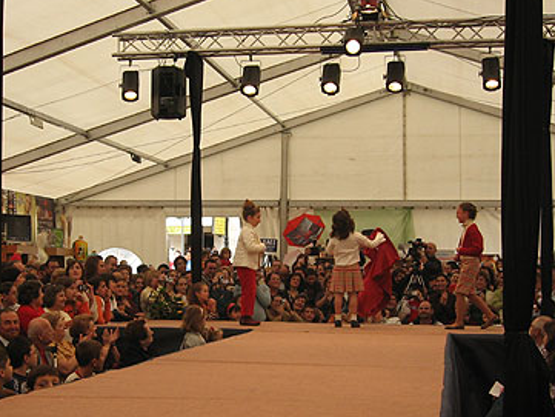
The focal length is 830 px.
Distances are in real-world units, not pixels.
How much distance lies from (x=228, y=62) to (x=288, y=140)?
4797mm

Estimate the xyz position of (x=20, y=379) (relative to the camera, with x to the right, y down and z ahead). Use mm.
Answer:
(-1535, 1021, 4838)

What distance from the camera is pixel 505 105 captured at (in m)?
3.54

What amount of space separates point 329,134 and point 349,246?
1107 centimetres

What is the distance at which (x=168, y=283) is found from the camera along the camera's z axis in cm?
1153

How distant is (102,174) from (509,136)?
50.5 feet

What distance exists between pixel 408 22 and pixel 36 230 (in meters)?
9.71

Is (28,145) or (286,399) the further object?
(28,145)

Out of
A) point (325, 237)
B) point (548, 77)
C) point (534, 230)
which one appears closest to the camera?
point (534, 230)

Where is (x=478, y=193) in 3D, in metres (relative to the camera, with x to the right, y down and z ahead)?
(4.26, -0.31, 18.09)

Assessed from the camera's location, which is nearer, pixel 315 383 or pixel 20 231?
pixel 315 383

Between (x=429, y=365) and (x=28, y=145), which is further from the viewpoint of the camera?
(x=28, y=145)

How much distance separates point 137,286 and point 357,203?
8696mm

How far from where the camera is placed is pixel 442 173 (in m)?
18.3

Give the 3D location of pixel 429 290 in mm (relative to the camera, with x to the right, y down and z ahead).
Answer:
(1831, 989, 10192)

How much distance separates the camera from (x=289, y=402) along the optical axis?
3615 mm

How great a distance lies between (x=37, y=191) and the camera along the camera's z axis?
17.3 m

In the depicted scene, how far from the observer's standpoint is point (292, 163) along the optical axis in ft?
62.1

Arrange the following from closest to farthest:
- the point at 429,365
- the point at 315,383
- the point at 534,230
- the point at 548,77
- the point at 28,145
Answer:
the point at 534,230 → the point at 315,383 → the point at 429,365 → the point at 548,77 → the point at 28,145

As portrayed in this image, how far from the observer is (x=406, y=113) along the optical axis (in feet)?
60.8

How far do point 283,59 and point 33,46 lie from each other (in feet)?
17.7

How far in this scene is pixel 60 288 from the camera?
682 centimetres

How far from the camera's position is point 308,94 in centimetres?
1725
